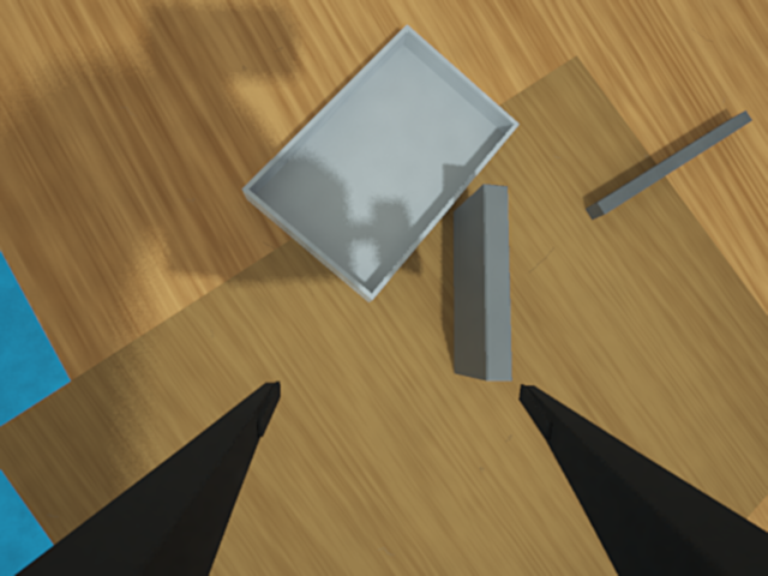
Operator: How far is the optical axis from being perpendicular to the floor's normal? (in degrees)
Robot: 78°.
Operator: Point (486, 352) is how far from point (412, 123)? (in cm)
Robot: 14.4 cm.
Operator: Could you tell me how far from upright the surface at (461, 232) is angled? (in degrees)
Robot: 0°.
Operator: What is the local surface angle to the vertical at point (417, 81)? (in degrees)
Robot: 90°.
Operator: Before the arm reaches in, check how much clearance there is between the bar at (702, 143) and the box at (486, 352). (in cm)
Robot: 7.6 cm.
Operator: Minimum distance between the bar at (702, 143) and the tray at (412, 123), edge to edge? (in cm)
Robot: 6.8 cm.
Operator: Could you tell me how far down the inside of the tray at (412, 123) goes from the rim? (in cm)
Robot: 1.2 cm.
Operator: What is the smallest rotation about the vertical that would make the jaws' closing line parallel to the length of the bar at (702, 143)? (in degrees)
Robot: 32°.
